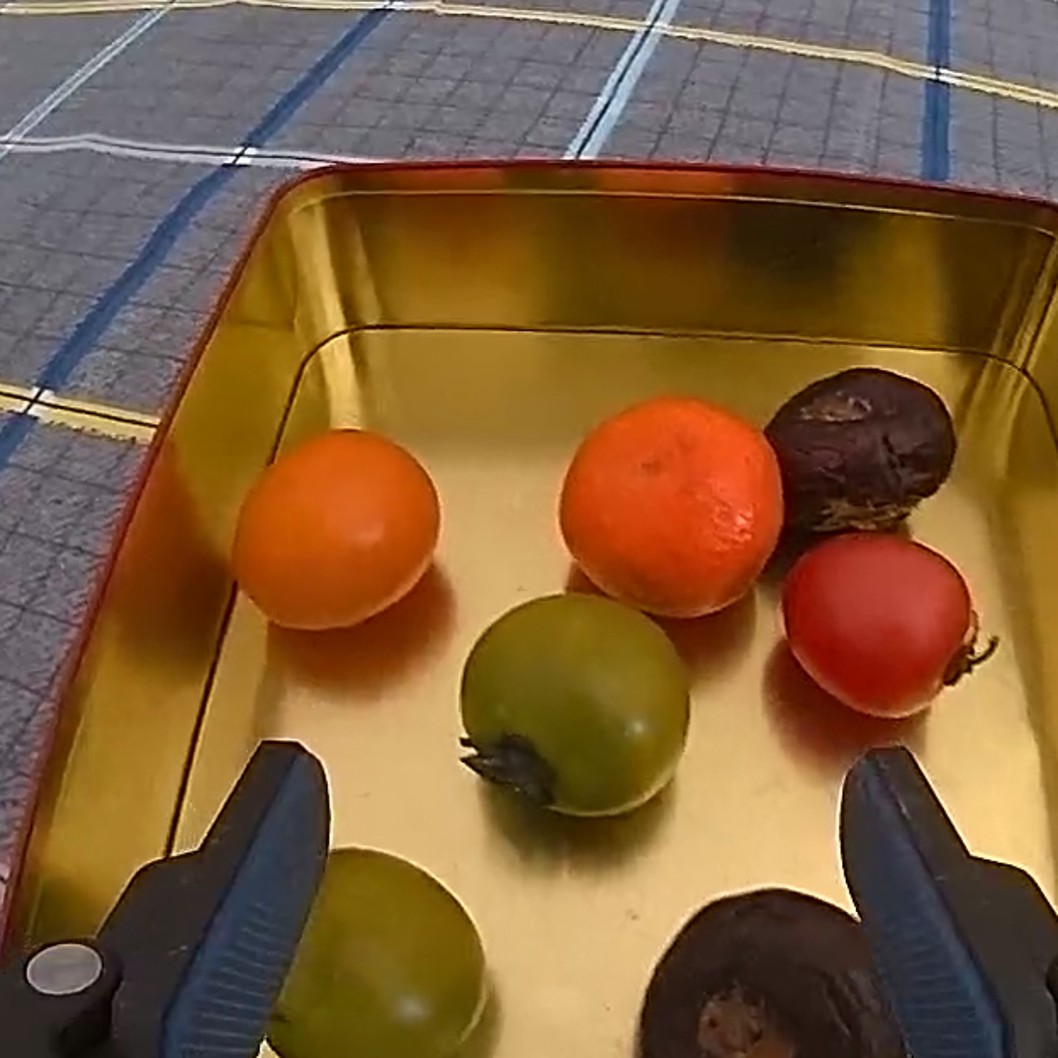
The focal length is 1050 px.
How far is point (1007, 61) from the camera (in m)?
0.340
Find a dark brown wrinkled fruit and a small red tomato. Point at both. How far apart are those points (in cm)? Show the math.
Dark brown wrinkled fruit: pixel (766, 1029), depth ~ 12.6 cm
Small red tomato: pixel (880, 624), depth ~ 16.6 cm
Gap in the image plane ~ 5.6 cm
Depth gap = 16.6 - 12.6 = 4.0 cm
Straight-line distance = sqrt(gap in the image plane**2 + depth gap**2) = sqrt(5.6**2 + 4.0**2) = 6.9 cm
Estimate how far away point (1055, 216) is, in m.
0.200
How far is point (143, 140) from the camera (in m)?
0.310
